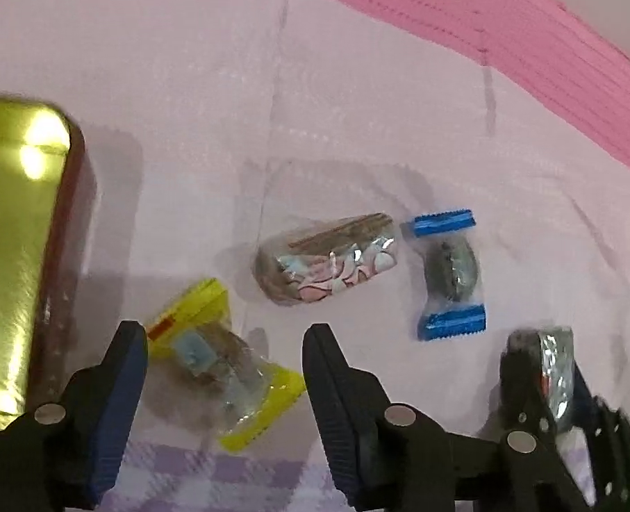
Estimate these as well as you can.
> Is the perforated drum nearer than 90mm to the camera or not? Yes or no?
No perforated drum in this image.
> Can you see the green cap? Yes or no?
No.
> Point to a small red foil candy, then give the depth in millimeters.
Not in this picture.
> Is it more than 76mm from the camera to the surface at x=148, y=312? Yes or no?
Yes.
